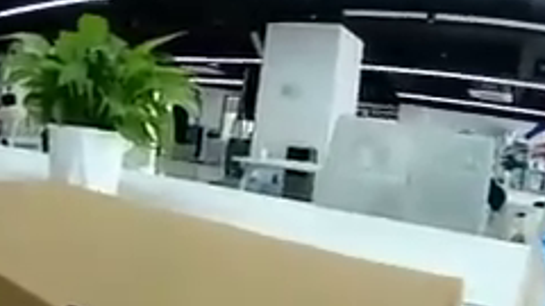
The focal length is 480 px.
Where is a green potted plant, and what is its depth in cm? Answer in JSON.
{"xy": [98, 96], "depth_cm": 80.9}
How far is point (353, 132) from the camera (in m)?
1.26
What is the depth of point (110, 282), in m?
0.14
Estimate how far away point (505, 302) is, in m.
0.47
